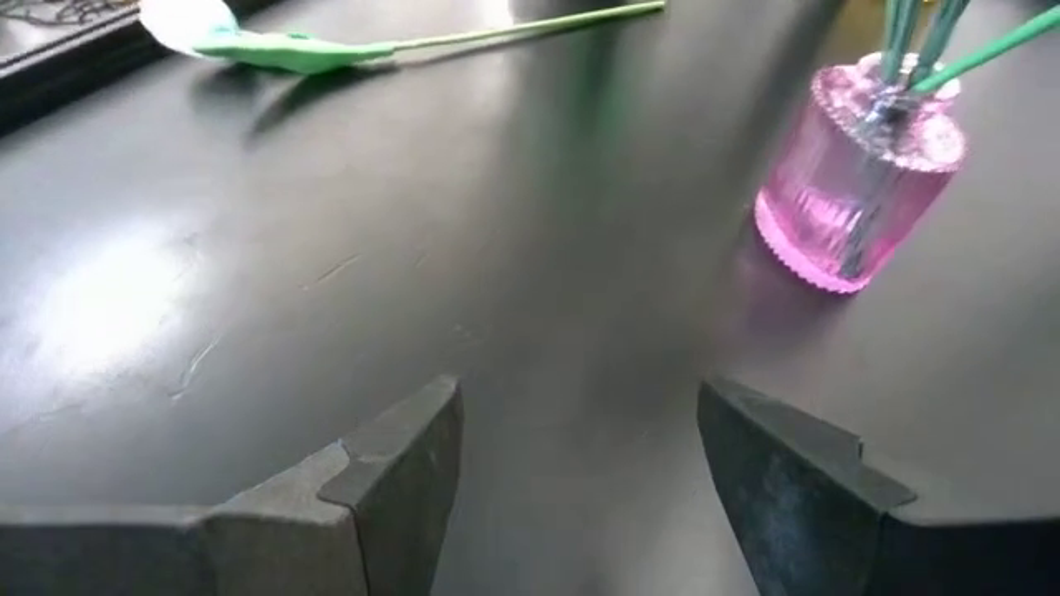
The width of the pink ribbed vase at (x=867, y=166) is 6cm.
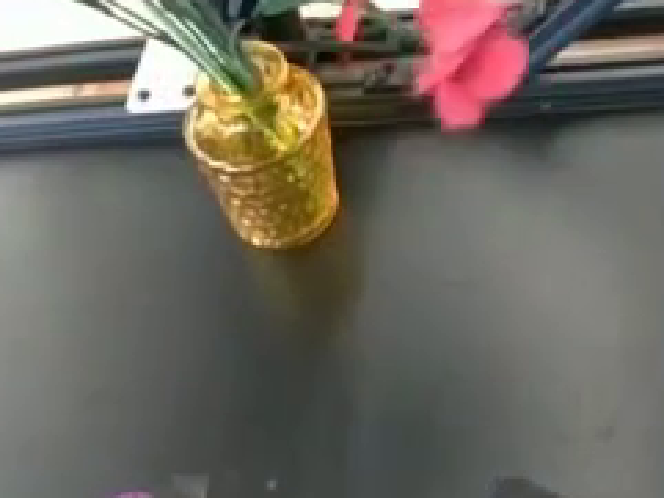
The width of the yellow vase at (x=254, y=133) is 7cm.
